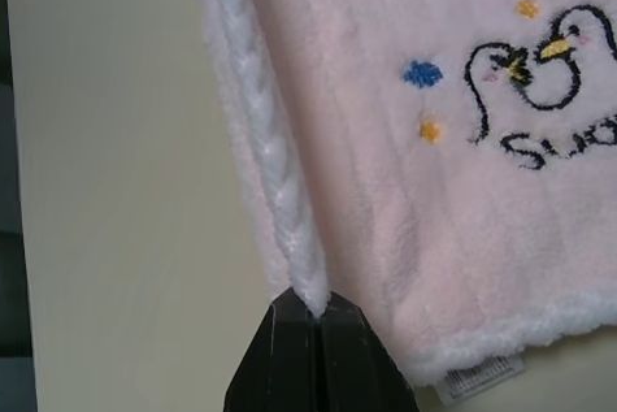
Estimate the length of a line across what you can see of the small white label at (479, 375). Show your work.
Actual size ≈ 2.3 cm
Endpoints: (438, 394), (520, 358)
Size in the image = √((520 − 438)² + (394 − 358)²) = 90 px
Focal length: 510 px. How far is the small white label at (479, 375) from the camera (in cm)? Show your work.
Depth = focal length × actual size / size in the image = 510 × 2.3 / 90 = 13.0 cm
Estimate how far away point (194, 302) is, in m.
0.16
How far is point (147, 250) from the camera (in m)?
0.17
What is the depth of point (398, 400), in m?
0.09
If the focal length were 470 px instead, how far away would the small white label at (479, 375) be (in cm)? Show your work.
Depth = focal length × actual size / size in the image = 470 × 2.3 / 90 = 12.0 cm
